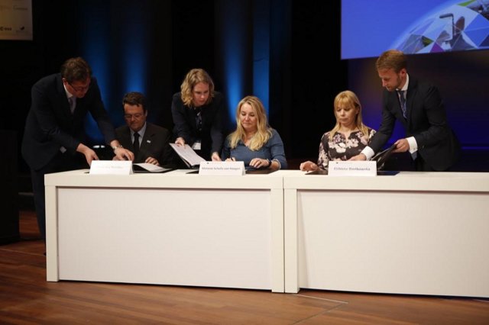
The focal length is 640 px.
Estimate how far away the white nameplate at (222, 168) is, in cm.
310.2
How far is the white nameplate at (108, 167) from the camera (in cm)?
326.4
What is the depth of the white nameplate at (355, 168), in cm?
296.9
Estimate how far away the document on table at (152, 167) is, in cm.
339.8
